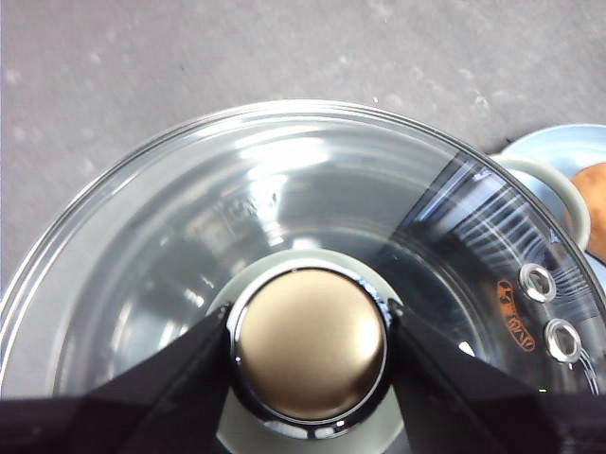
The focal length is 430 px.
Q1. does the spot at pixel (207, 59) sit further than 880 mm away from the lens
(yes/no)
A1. No

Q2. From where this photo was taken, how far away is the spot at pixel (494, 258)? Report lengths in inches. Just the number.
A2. 7.6

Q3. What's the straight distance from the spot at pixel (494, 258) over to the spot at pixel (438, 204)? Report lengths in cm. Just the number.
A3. 3.4

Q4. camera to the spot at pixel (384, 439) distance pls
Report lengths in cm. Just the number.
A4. 12.2

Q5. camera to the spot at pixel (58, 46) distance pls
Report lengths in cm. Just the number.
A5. 44.1

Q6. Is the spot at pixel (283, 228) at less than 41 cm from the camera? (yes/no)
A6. Yes

